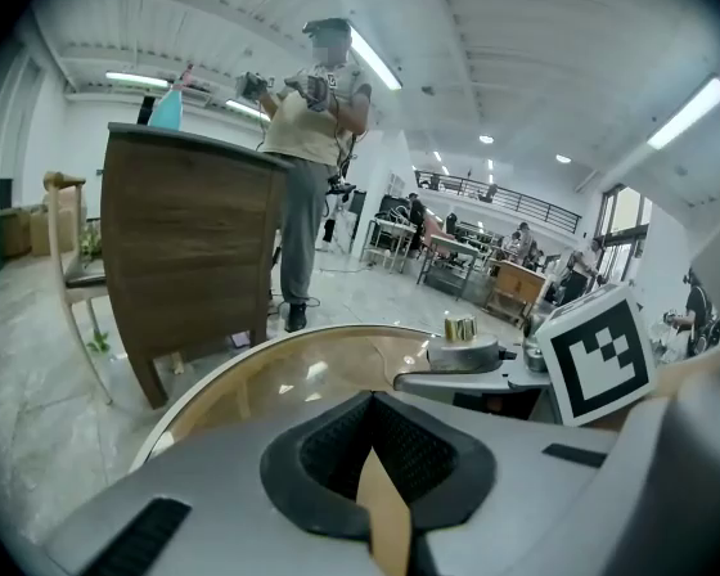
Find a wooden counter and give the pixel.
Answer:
(188, 252)

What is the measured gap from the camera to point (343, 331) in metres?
0.308

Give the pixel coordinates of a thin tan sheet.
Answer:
(390, 526)

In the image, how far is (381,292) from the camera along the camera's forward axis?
203.3 centimetres

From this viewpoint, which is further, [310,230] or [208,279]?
[310,230]

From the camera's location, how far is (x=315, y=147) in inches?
30.03

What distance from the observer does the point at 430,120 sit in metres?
2.596

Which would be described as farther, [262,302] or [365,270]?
[365,270]

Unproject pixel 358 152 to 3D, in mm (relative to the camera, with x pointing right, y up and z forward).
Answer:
(-76, 2924, 3714)

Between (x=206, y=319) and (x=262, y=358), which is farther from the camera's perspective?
(x=206, y=319)

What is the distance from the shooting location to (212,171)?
1.214 ft

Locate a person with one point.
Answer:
(309,162)

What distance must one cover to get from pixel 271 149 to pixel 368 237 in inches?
111.60

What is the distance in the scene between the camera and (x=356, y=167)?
3791mm

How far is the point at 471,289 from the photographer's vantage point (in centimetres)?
276.6

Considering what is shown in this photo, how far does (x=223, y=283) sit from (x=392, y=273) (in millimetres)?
2807

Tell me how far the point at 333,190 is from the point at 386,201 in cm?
283.4

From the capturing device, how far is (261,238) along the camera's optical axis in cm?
55.5

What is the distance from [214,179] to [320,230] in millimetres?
3148

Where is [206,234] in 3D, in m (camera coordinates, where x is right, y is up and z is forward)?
(-0.392, 0.138, 0.421)
